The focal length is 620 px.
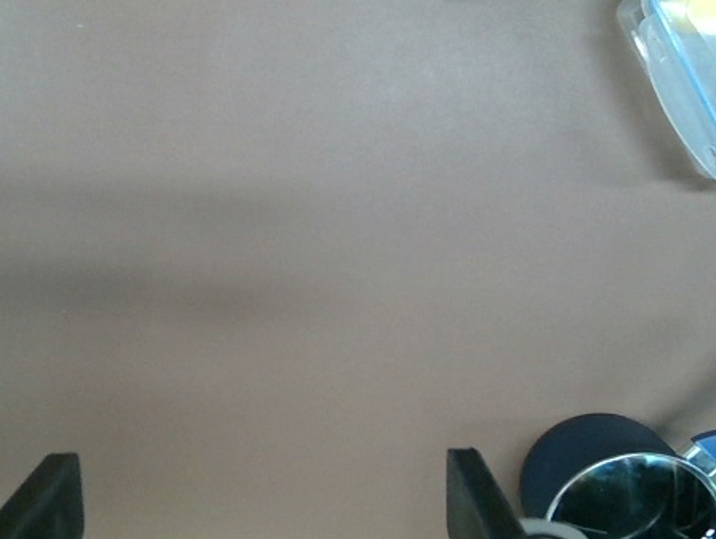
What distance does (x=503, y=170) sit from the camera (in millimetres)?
593

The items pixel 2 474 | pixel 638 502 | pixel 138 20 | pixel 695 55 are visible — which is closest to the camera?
pixel 695 55

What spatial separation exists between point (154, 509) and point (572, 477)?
1.389 ft

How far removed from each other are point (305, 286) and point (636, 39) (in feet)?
1.218

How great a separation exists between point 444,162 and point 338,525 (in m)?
0.396

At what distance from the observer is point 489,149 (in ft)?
1.927

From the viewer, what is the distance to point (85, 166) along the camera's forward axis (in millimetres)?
572

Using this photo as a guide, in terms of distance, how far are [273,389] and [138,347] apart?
0.143 m

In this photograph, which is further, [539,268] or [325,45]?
[539,268]

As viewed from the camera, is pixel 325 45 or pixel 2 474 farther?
pixel 2 474

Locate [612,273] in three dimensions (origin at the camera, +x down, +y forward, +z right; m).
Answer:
(0.003, 0.621, 0.246)

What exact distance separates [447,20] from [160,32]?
26.3cm

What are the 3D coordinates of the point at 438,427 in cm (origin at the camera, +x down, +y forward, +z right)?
(16.1, 65.3, 8.1)

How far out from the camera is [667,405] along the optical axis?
0.657 meters

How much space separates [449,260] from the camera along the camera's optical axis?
611 mm

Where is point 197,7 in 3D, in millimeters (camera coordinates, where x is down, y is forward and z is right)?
(-239, 543, -146)

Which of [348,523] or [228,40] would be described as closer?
[228,40]

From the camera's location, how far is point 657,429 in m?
0.664

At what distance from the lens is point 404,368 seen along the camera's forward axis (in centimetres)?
63.6

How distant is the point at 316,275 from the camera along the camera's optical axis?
609 millimetres

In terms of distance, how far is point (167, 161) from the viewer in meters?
0.575

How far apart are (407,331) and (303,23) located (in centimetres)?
31.1

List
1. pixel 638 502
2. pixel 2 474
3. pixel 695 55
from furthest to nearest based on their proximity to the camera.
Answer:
1. pixel 2 474
2. pixel 638 502
3. pixel 695 55
